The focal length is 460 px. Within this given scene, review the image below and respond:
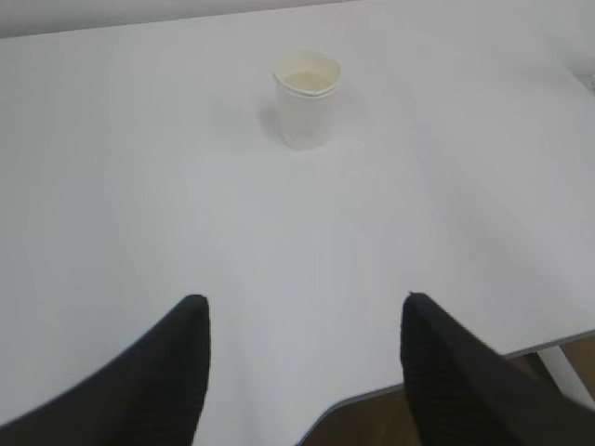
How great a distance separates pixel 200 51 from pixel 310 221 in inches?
12.37

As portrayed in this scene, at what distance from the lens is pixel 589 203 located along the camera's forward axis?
1.489ft

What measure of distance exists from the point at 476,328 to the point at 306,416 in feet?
0.501

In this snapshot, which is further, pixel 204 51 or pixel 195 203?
pixel 204 51

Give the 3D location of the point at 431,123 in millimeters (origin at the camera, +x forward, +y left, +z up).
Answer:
(524, -153, 97)

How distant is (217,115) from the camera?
52.7 centimetres

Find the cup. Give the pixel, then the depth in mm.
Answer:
(305,98), 444 mm

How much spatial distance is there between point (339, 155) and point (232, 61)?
0.698 ft

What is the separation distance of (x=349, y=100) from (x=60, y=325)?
1.247 feet

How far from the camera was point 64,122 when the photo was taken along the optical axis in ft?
1.685

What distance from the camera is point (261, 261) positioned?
40.4 centimetres

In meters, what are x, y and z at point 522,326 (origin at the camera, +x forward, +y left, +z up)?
(0.370, -0.180, -0.095)

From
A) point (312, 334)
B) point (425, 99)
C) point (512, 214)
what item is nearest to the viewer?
point (312, 334)

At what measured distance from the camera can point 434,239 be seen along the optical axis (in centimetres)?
42.3

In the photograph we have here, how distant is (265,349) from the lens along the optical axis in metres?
0.355

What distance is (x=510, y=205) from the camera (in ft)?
1.473

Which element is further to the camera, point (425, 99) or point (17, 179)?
point (425, 99)

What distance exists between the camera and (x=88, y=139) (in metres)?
0.497
